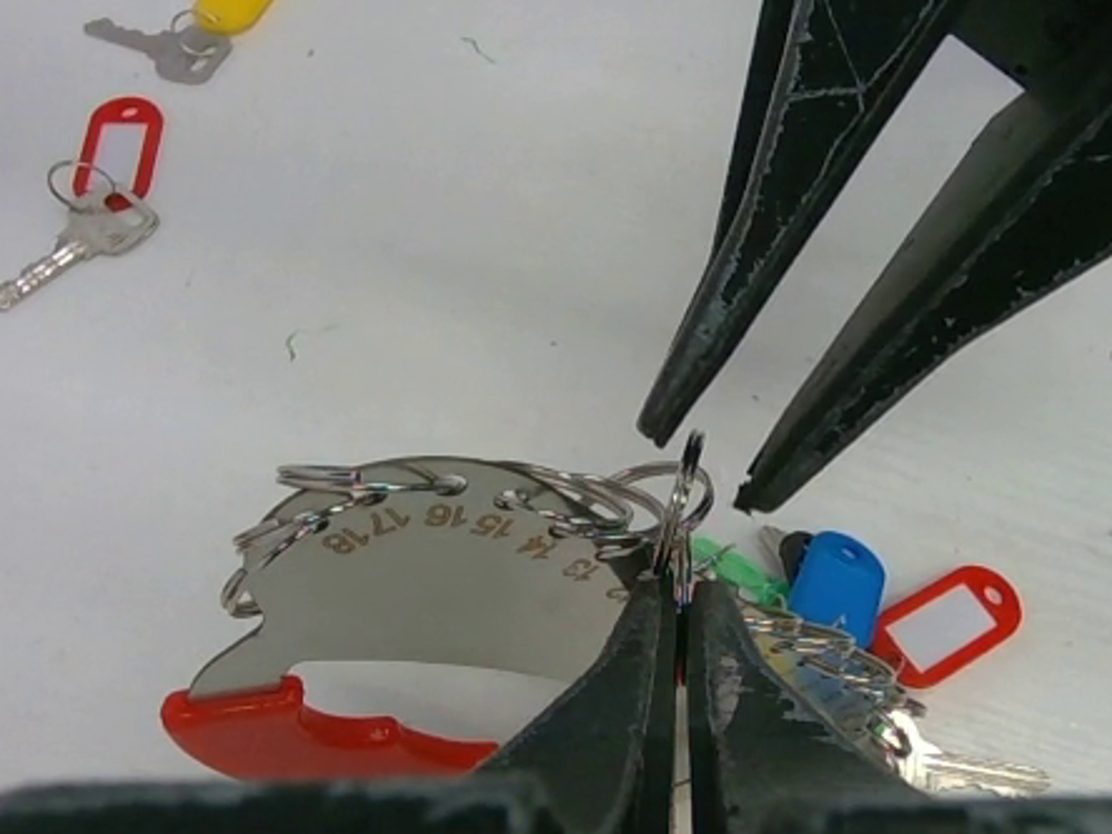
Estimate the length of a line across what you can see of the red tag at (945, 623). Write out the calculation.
Real size ≈ 2.2 cm
Endpoints: (924, 589), (970, 663)
Size in pixels = √((970 − 924)² + (663 − 589)²) = 87 px
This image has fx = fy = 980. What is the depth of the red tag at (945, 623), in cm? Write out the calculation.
Distance = focal length × real size / size in pixels = 980 × 2.2 / 87 = 24.8 cm
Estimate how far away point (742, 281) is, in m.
0.120
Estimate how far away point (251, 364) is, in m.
0.282
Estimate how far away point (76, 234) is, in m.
0.297
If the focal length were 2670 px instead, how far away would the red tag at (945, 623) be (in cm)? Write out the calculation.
Distance = focal length × real size / size in pixels = 2670 × 2.2 / 87 = 67.5 cm
